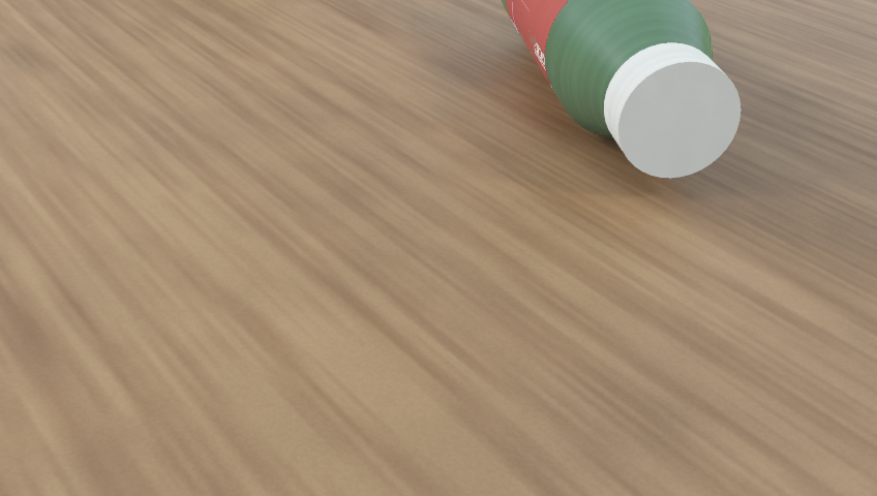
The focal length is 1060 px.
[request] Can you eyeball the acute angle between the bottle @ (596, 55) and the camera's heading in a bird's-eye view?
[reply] approx. 9 degrees
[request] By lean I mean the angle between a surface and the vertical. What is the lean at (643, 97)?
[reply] approx. 0 degrees
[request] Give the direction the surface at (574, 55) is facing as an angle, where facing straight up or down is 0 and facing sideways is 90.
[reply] approx. 76 degrees
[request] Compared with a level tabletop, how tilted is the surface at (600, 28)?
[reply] approx. 49 degrees
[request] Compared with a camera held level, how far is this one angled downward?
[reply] approx. 30 degrees
